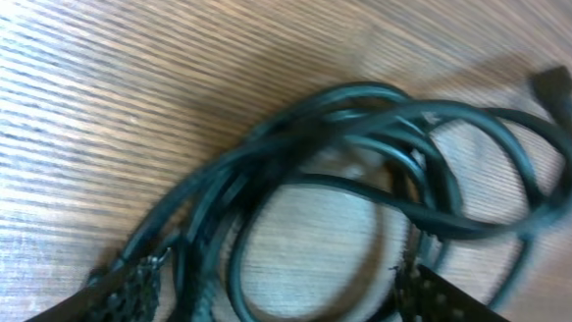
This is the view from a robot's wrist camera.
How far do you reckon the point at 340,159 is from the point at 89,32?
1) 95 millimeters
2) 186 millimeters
1

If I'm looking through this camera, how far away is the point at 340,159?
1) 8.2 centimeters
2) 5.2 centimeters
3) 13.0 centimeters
3

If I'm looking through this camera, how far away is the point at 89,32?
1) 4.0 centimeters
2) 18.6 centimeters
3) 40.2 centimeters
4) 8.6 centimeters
4

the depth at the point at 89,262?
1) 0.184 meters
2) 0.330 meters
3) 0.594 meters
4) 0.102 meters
4

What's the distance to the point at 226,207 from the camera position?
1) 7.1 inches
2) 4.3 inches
2

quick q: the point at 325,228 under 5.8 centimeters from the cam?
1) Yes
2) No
2

